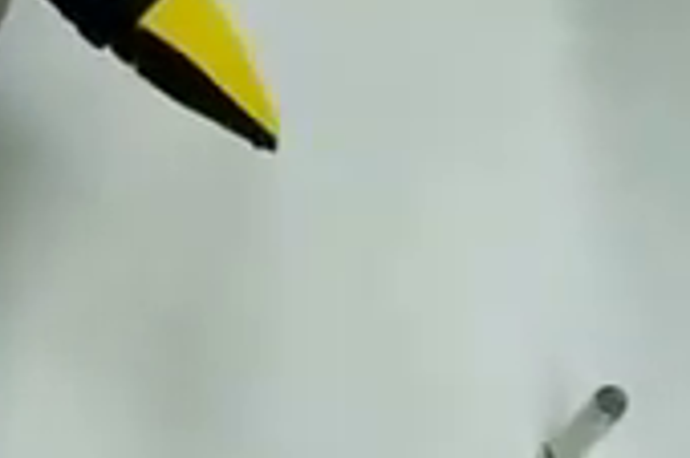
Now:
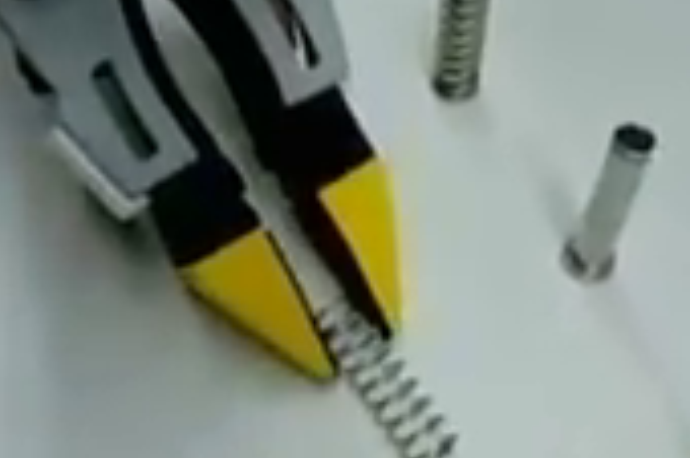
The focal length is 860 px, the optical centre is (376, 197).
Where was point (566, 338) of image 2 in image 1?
out of view
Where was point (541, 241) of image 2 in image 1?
out of view
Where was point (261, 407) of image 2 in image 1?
out of view
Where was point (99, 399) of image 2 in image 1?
out of view
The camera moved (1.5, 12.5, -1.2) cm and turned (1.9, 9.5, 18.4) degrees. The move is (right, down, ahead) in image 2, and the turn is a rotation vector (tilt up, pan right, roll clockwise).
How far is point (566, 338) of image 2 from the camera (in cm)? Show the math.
In image 1: out of view, so can't triangulate
Depth by eye ≈ 24.4 cm
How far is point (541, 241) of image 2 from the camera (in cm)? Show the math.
In image 1: out of view, so can't triangulate
Depth by eye ≈ 26.4 cm
